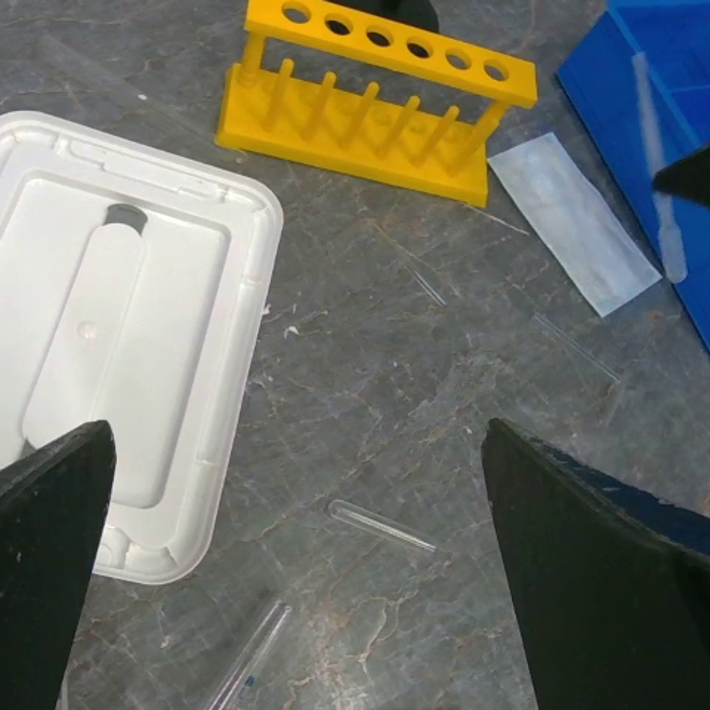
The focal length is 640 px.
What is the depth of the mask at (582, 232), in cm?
58.0
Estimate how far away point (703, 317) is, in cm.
56.3
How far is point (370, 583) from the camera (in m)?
0.42
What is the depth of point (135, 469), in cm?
39.8
